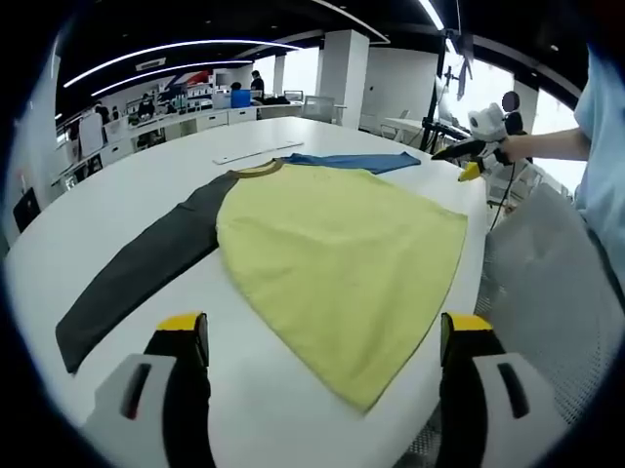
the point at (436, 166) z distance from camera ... 0.61 meters.
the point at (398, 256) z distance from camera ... 0.24 meters.
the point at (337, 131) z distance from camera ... 0.85 meters.
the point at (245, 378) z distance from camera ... 0.12 meters.
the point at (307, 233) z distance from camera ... 0.26 meters.
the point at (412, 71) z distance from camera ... 3.40 meters.
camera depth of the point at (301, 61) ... 4.48 meters.
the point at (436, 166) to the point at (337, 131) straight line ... 0.46 meters.
